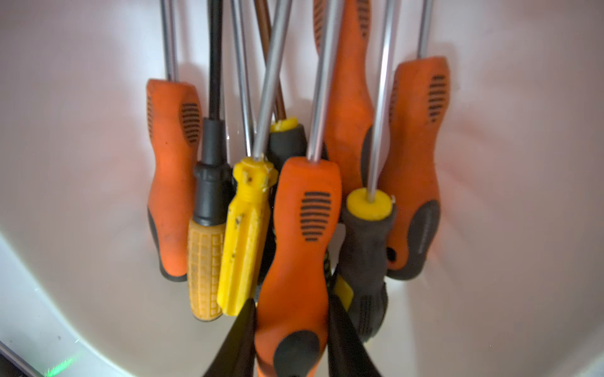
Operator: How far back from the lens is the point at (166, 237)? No need to be exact. Tell me briefly.
Robot: Looks like 107 millimeters.
Operator: is the point at (176, 62) closer than 60 millimeters to the camera
(yes/no)
Robot: no
Operator: What distance separates the point at (166, 237) from the point at (416, 149)? No need to be exact. Tell me briefly.
Robot: About 124 millimeters, straight-line.
Operator: Estimate the camera's range to the point at (238, 257). No need to be exact. Answer in a sentence.
Robot: It's about 98 millimeters away.
Operator: The point at (238, 257) to the point at (97, 50), how far? No need to be exact. Tell me briefly.
Robot: Straight line: 102 millimeters.
Operator: What's the depth to the point at (416, 149)? No need to be exact. Answer in a sentence.
Robot: That's 91 millimeters.
